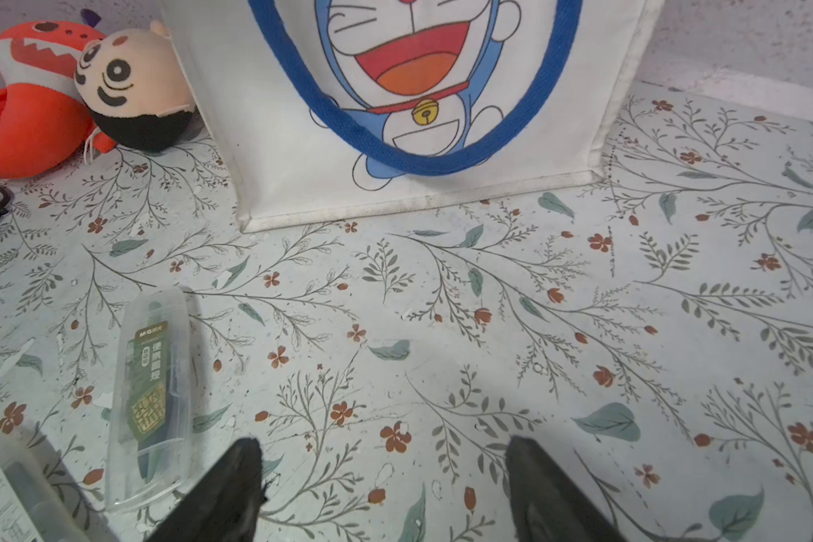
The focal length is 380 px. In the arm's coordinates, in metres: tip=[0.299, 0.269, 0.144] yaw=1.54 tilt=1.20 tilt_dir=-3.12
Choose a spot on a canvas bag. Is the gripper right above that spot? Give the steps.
Canvas bag: pixel (410, 62)
Where the gripper would land: (417, 535)
Offset right in the picture ≈ 0.012 m
Offset up in the picture ≈ 0.225 m
Picture right, in the arm's axes = (cos(yaw), sin(yaw)) = (cos(1.54), sin(1.54)) = (0.031, 1.000)
Picture up, in the arm's axes = (-sin(yaw), cos(yaw)) = (-1.000, 0.031)
Move = offset right × picture right + offset up × picture up = 0.012 × (0.031, 1.000) + 0.225 × (-1.000, 0.031) = (-0.225, 0.019) m
New position = tip + move = (0.299, 0.269) + (-0.225, 0.019) = (0.074, 0.288) m
Length of the move = √((-0.225)² + 0.019²) = 0.226 m
Lined up (within 0.02 m)? 0.226 ≥ 0.02, so no
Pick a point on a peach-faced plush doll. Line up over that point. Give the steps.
Peach-faced plush doll: pixel (134, 90)
Where the gripper would land: (417, 535)
Offset right in the picture ≈ -0.250 m
Offset up in the picture ≈ 0.310 m
Picture right, in the arm's axes = (cos(yaw), sin(yaw)) = (cos(1.54), sin(1.54)) = (0.031, 1.000)
Picture up, in the arm's axes = (-sin(yaw), cos(yaw)) = (-1.000, 0.031)
Move = offset right × picture right + offset up × picture up = -0.250 × (0.031, 1.000) + 0.310 × (-1.000, 0.031) = (-0.318, -0.240) m
New position = tip + move = (0.299, 0.269) + (-0.318, -0.240) = (-0.019, 0.029) m
Length of the move = √((-0.318)² + (-0.240)²) = 0.398 m
Lined up before moving (within 0.02 m)? 0.398 ≥ 0.02, so no
